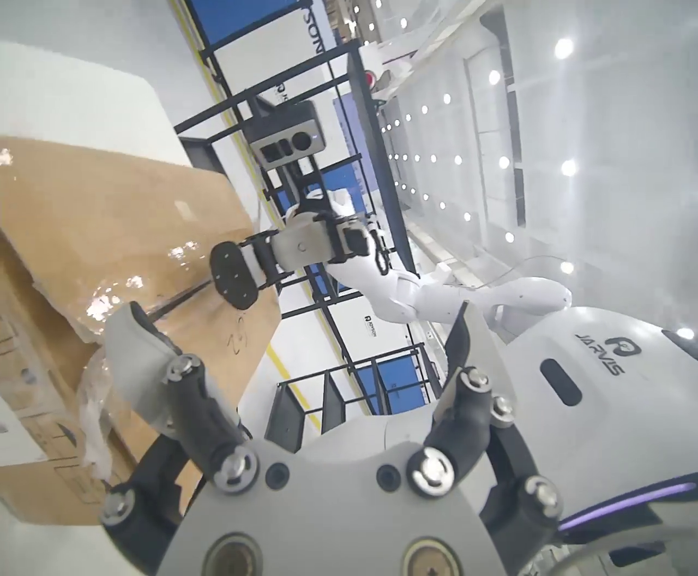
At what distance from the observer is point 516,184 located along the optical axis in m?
4.16

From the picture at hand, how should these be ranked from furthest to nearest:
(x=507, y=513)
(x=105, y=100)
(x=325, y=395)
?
1. (x=325, y=395)
2. (x=105, y=100)
3. (x=507, y=513)

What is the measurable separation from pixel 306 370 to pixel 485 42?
17.042ft

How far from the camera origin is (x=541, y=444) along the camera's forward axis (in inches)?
10.97

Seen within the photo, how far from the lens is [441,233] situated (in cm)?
563.8

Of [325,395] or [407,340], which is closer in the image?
[325,395]

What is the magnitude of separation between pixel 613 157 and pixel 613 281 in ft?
5.90

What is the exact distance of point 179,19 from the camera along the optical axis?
6.585 ft

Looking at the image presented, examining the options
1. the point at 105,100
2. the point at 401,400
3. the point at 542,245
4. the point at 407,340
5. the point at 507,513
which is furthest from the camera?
the point at 542,245

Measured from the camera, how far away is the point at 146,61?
4.935 feet

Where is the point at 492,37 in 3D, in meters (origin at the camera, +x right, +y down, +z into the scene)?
(2.303, -3.680, 3.450)

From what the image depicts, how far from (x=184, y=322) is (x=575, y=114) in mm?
5083

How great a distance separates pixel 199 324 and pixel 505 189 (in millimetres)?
5432

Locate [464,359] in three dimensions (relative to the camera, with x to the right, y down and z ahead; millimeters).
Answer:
(46, 24, 92)

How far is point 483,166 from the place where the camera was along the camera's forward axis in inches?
176.31

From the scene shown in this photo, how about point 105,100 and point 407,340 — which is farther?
point 407,340

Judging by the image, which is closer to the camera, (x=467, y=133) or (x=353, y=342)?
(x=353, y=342)

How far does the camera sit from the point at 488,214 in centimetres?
481.5

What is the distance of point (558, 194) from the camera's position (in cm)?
386.5

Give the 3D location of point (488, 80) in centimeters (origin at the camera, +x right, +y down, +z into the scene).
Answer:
(237.7, -324.3, 376.2)

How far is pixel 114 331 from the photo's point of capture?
0.08 m

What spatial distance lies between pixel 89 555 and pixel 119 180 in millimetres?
343

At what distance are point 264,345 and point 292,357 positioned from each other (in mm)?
2005
